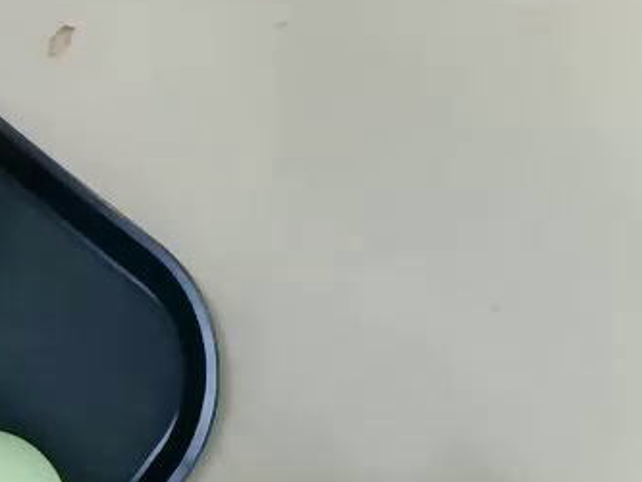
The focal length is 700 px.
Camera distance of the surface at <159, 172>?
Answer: I'd estimate 27.0 cm.
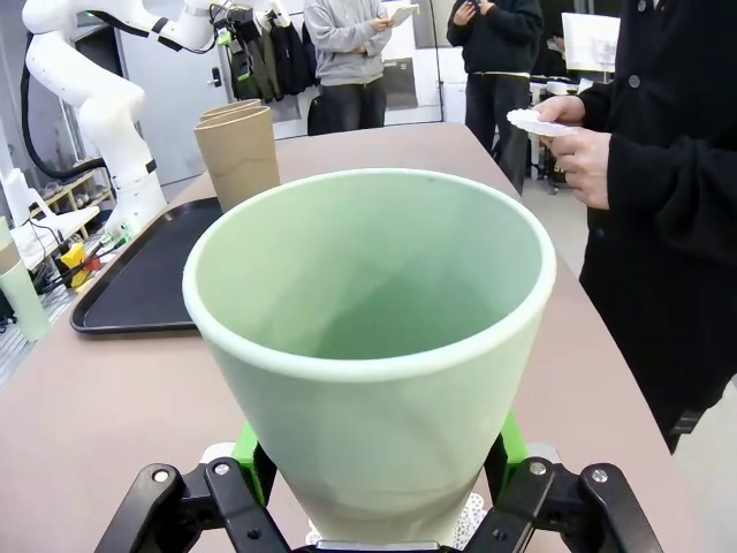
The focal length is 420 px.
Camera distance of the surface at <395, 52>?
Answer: I'd estimate 371.6 cm.
